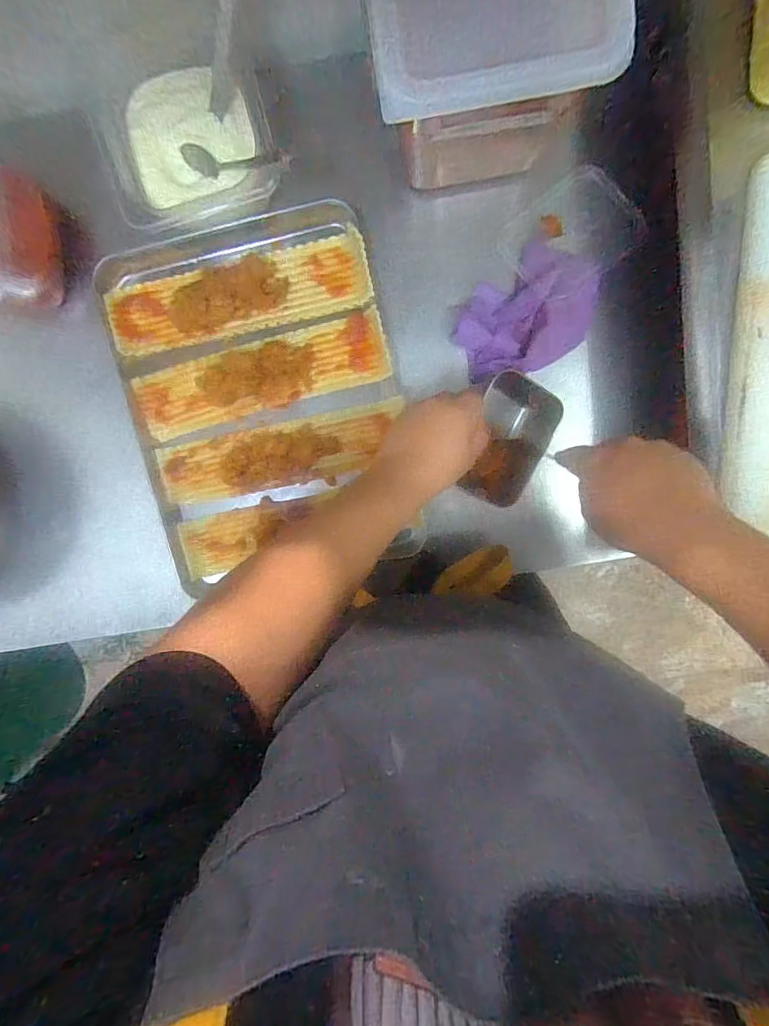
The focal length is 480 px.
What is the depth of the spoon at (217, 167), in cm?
50.2
